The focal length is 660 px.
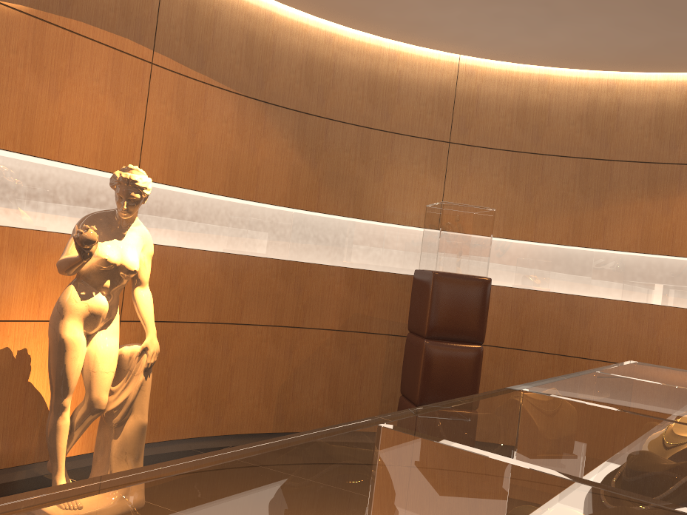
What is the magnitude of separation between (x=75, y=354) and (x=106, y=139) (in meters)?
1.40

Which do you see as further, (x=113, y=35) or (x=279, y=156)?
(x=279, y=156)

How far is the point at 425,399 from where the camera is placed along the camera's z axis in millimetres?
4630

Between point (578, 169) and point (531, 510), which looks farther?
point (578, 169)

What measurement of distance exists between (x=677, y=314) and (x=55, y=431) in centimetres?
457

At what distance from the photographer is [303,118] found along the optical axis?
5.09 meters

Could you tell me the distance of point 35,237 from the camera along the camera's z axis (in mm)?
3687

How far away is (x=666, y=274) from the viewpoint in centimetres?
529

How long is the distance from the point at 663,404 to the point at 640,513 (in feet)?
2.99

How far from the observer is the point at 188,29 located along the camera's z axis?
4413 mm

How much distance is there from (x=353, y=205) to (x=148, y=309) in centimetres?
224

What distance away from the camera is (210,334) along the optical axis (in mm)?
4727

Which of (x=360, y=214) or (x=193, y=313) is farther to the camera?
(x=360, y=214)

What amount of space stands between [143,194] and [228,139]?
4.84 feet

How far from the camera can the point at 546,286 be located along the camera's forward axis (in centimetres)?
554

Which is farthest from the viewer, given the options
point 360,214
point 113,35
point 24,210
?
point 360,214

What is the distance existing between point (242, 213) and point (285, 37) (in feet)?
4.53

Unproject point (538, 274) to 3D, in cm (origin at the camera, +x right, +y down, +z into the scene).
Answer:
(165, 15, 555)

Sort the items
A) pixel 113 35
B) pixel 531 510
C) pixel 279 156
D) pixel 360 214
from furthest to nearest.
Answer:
pixel 360 214, pixel 279 156, pixel 113 35, pixel 531 510

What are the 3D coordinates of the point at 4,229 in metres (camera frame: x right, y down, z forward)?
(-1.83, -0.15, 3.54)

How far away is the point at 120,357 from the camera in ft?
11.5

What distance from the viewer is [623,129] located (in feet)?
17.9

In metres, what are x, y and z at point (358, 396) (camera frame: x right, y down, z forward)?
(0.12, 1.14, 5.38)
